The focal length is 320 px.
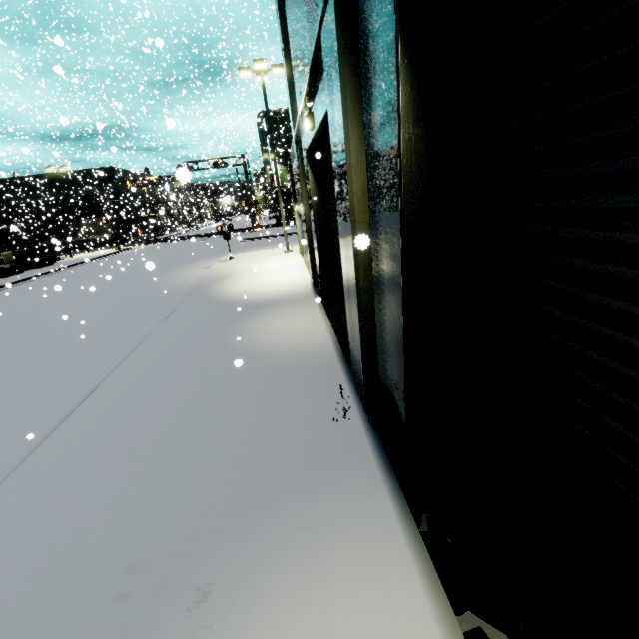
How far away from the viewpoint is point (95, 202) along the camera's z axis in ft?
155

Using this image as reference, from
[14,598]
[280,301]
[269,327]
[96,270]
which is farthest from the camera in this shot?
[96,270]

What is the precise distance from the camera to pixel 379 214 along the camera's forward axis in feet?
10.8

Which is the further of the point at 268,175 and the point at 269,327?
the point at 268,175

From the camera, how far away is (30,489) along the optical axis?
13.3 feet

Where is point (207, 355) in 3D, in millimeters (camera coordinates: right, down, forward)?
(-2538, 823, 7219)

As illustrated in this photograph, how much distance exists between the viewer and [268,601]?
2.60 metres

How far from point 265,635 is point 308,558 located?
0.61m

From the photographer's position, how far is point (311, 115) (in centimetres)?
680

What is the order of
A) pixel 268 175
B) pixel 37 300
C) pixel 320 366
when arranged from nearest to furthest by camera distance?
pixel 320 366
pixel 37 300
pixel 268 175

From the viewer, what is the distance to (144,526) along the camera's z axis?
3.38 meters

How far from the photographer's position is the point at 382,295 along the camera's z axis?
11.9 ft

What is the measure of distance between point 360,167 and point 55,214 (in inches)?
2434

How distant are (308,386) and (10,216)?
5862 centimetres

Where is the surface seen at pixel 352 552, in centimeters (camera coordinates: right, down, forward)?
(30, 210, 288)

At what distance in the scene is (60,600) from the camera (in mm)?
2795

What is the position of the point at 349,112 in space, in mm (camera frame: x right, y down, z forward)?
(315, -2144, 3307)

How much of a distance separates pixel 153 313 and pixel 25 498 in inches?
350

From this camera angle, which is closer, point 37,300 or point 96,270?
point 37,300

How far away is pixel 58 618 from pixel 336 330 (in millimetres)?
6364

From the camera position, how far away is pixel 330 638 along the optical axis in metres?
2.35

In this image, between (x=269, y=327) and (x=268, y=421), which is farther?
(x=269, y=327)

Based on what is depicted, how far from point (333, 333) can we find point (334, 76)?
16.6 ft
